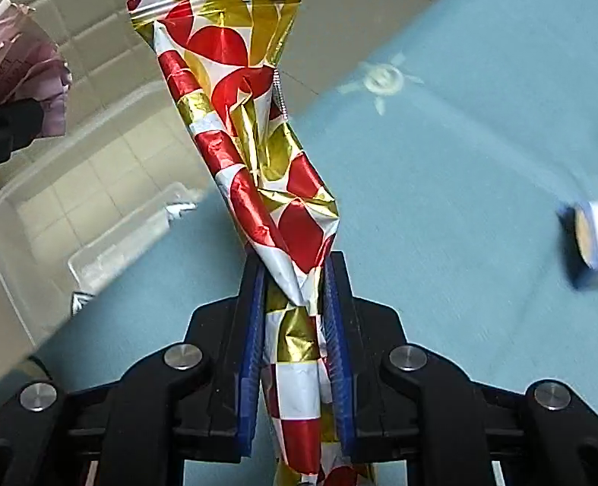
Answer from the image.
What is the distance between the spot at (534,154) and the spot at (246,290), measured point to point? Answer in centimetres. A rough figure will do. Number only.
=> 21
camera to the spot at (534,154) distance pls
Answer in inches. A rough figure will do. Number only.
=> 9
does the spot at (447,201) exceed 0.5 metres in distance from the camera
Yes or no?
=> no
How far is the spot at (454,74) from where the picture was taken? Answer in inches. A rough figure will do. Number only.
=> 10
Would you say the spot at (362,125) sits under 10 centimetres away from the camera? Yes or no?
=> no
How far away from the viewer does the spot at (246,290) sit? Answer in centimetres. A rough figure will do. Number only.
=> 10
